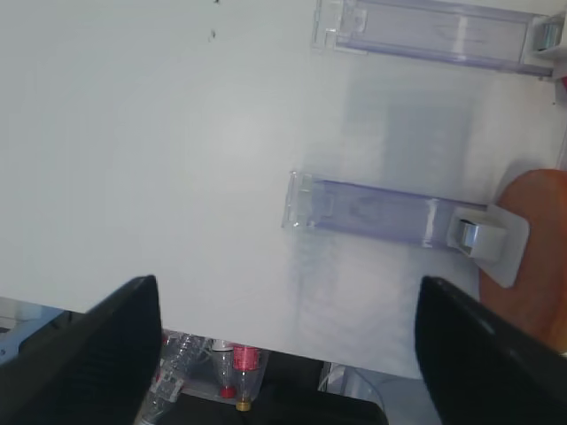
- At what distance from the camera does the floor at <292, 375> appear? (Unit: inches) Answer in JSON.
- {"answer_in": 13.0}
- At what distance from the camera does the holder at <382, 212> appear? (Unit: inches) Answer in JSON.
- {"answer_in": 11.2}
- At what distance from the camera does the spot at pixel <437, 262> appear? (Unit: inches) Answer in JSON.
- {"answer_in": 11.3}
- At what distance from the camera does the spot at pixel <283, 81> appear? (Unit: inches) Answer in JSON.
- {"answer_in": 10.9}
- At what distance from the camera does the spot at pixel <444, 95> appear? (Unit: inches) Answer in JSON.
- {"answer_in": 10.6}
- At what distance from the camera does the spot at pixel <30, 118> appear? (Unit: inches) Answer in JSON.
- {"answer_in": 11.7}
